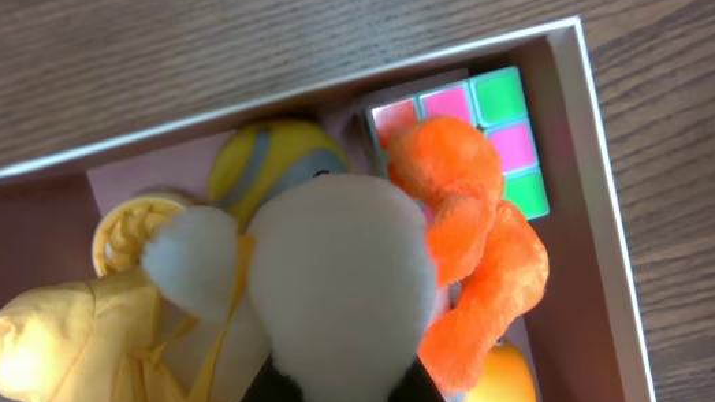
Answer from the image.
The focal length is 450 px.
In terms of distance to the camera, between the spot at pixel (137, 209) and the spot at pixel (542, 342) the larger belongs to the spot at pixel (542, 342).
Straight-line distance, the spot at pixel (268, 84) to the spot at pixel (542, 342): 7 inches.
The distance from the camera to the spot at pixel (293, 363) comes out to 3 inches.
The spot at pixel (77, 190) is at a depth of 8 inches.
